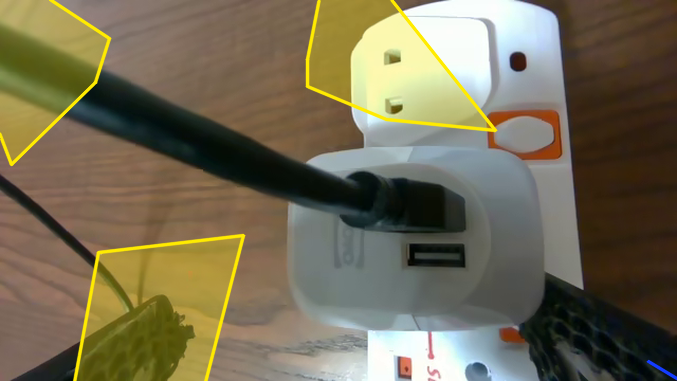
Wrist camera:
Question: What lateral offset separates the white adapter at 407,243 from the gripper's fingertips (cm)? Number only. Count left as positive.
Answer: -1.8

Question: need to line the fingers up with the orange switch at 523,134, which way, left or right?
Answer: right

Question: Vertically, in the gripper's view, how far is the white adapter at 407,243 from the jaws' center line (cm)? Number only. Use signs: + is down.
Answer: -2.3

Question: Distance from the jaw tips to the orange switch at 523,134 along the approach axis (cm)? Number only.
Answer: 3.3

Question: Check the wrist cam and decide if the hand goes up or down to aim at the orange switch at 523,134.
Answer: up

